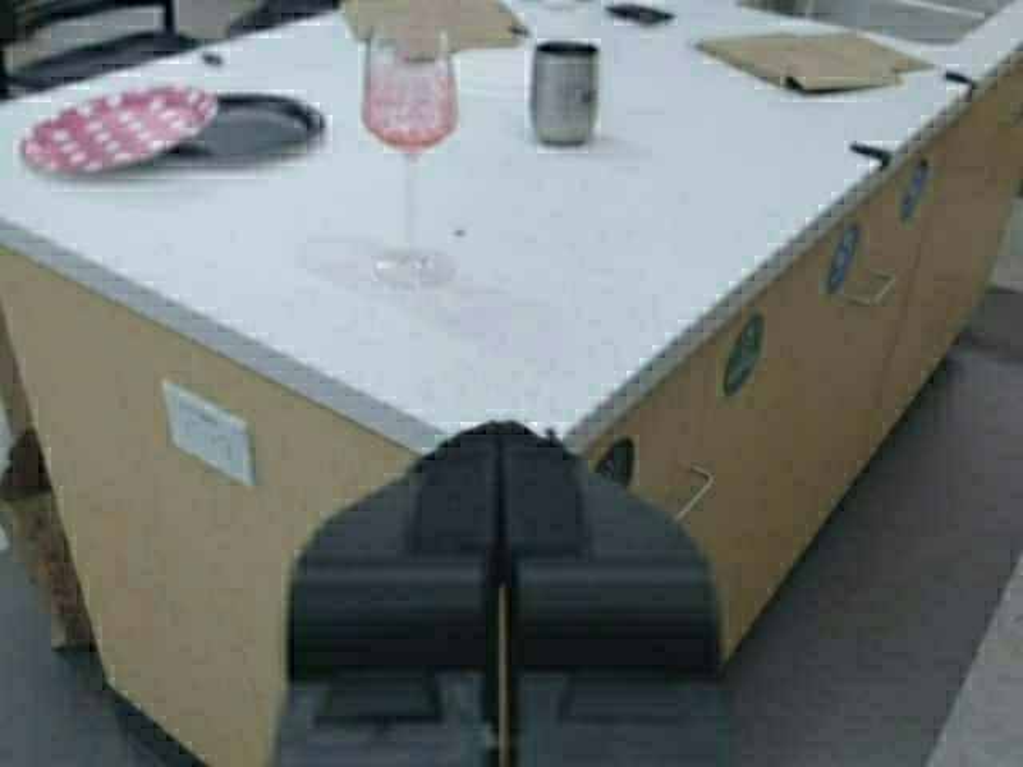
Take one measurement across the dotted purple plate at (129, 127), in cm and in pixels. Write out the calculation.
Actual size ≈ 21.1 cm
Opposite edges: (21, 152), (216, 108)
Apparent size = √((216 − 21)² + (152 − 108)²) = 200 px
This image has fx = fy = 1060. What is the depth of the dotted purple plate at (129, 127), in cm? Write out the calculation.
Distance from the camera = focal length × actual size / apparent size = 1060 × 21.1 / 200 = 111.8 cm
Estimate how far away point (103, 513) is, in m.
1.260
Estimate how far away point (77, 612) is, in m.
1.648
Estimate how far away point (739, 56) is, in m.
1.506
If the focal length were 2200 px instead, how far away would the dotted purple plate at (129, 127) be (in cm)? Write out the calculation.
Distance from the camera = focal length × actual size / apparent size = 2200 × 21.1 / 200 = 232.1 cm
